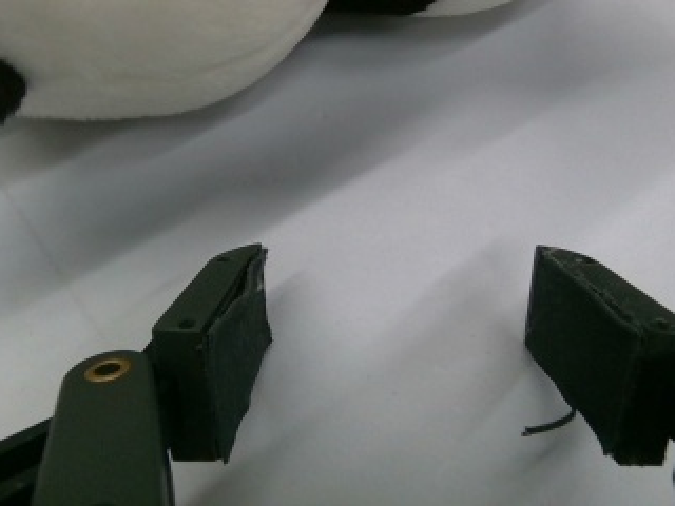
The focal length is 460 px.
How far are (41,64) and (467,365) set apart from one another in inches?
4.26

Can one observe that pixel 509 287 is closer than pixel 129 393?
No

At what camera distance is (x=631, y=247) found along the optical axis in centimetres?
11.9

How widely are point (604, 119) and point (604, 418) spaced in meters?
0.106

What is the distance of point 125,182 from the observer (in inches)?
5.08

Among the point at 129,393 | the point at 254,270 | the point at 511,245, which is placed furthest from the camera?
the point at 511,245

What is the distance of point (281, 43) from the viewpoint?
0.108 metres

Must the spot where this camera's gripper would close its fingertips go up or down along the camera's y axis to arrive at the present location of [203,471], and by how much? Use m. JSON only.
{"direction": "down", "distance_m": 0.038}

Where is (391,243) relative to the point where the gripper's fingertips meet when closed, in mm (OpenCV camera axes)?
(-1, -10, 7)

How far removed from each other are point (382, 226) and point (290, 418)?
0.175 feet

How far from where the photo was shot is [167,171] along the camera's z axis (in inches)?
5.15

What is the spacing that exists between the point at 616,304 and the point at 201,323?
0.208ft

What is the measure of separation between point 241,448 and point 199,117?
9.5 centimetres

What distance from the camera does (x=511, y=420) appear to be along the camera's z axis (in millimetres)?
101

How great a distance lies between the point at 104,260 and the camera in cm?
11.8

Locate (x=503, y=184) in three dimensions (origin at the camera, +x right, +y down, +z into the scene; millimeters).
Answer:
(47, -20, 128)

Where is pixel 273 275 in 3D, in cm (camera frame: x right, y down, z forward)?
(-1.6, 0.6, 11.7)

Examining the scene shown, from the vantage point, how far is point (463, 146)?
134mm

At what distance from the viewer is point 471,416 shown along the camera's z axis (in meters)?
0.101

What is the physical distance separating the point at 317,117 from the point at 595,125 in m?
0.086

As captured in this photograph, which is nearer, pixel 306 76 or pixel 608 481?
pixel 608 481

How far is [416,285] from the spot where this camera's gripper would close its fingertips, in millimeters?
6

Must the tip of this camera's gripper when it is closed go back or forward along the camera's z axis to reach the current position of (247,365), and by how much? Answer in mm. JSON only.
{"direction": "back", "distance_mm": 31}

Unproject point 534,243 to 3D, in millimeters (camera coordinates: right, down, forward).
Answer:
(53, -3, 120)

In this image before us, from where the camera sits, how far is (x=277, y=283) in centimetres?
11.6

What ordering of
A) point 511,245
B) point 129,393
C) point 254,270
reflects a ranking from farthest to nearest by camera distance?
point 511,245, point 254,270, point 129,393
